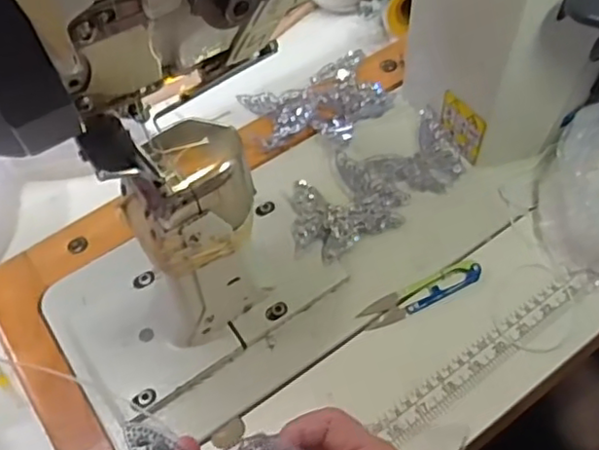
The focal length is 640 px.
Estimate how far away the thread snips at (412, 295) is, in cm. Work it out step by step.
Opposite edges: (368, 321), (481, 267)
True span ≈ 10.0 cm
Span in pixels = √((481 - 368)² + (321 - 267)²) = 125 px
Depth = focal length · true span / span in pixels = 640 · 10.0 / 125 = 51.2 cm
